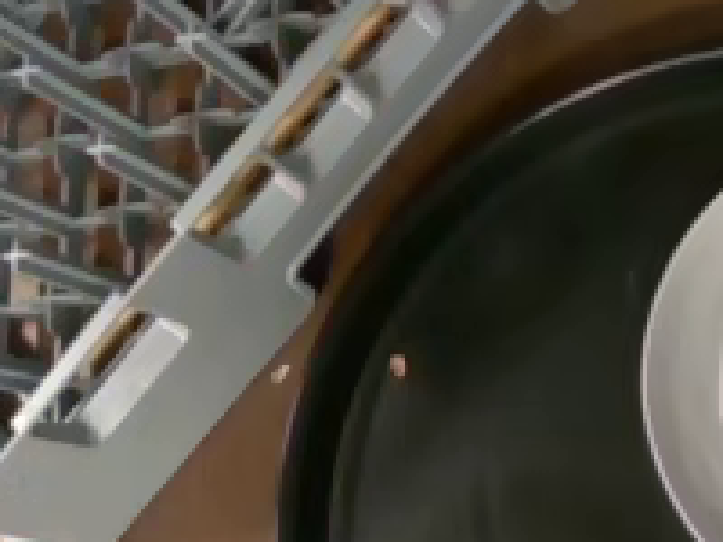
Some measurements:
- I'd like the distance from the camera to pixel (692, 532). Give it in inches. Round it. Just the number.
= 16
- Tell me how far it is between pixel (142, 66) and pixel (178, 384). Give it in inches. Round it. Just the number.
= 6
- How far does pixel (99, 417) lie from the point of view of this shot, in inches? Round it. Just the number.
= 18
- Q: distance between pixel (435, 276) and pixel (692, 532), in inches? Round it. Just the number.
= 6
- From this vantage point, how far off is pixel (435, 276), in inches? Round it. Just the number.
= 19
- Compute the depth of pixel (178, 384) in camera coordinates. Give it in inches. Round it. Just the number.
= 19
